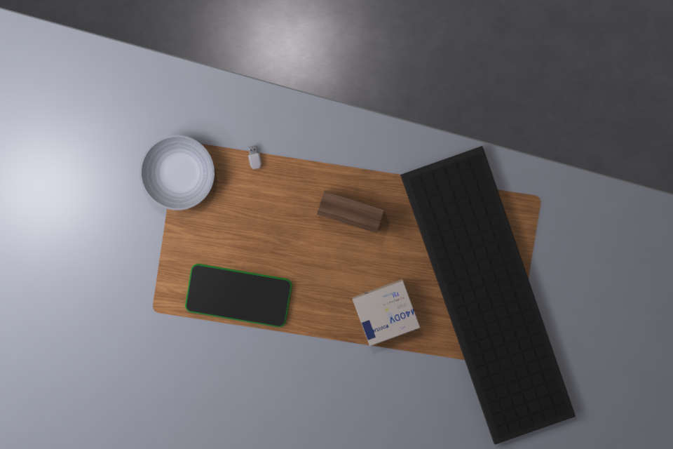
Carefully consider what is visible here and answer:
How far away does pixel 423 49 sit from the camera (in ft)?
7.209

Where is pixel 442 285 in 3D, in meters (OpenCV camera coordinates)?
(0.160, 0.092, 1.505)

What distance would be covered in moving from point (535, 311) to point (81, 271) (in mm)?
691

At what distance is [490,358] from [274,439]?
0.352 m

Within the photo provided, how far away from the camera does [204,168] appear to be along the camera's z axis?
150.0 centimetres

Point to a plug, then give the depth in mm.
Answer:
(254,158), 1501 mm

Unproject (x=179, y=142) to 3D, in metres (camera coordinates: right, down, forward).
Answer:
(-0.235, -0.123, 1.491)

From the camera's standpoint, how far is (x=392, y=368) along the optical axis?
1.526m

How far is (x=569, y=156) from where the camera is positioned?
220.8 cm

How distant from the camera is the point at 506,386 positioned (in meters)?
1.512

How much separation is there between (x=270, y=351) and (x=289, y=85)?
84.1 centimetres

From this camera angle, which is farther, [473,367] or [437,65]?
[437,65]

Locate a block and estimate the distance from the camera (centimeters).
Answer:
(350, 212), 146.8 centimeters

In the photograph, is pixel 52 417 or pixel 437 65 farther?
pixel 437 65

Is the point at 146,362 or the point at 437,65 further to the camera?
the point at 437,65

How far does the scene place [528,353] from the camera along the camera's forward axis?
1507mm

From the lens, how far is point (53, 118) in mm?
1509

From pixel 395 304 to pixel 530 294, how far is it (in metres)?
0.206

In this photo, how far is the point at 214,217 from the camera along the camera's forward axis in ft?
4.969
